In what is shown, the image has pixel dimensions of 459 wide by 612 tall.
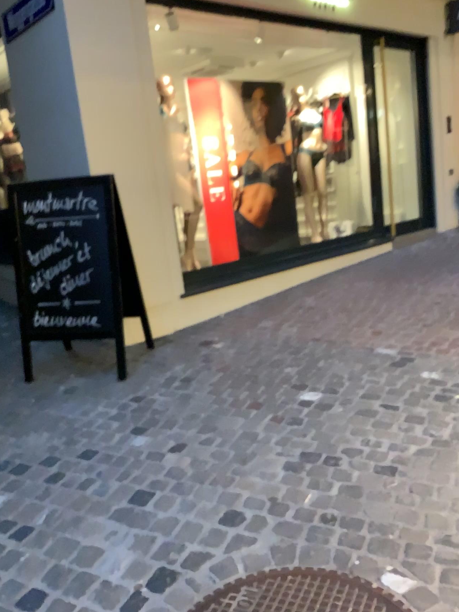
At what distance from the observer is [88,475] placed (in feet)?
7.98

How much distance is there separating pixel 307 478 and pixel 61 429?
1.31 metres

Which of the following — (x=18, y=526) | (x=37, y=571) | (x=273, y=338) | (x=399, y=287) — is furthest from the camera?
(x=399, y=287)

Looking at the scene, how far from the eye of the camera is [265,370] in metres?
3.39

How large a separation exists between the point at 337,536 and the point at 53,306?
234 centimetres

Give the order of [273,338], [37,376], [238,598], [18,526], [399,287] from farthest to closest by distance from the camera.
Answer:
1. [399,287]
2. [273,338]
3. [37,376]
4. [18,526]
5. [238,598]

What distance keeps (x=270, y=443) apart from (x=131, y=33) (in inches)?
120

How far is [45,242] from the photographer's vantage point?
11.6 feet

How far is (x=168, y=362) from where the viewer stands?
12.2 ft

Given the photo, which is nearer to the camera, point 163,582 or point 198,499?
point 163,582

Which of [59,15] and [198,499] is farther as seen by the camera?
[59,15]

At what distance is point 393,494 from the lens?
82.3 inches

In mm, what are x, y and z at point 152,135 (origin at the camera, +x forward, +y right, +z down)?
(4182, -561, -1247)

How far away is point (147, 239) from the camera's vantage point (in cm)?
425

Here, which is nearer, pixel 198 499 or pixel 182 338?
pixel 198 499

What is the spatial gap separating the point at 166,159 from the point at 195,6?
1.19 metres

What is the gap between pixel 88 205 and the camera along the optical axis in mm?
3461

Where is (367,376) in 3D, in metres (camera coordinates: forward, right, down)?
(3.15, 0.75, 0.39)

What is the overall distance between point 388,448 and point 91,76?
306cm

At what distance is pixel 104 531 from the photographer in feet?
6.77

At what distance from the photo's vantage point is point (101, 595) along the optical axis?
5.82 feet

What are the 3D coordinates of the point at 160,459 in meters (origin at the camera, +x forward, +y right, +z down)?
(2.50, -0.30, 0.67)

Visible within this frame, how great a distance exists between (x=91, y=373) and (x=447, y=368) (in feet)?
6.98
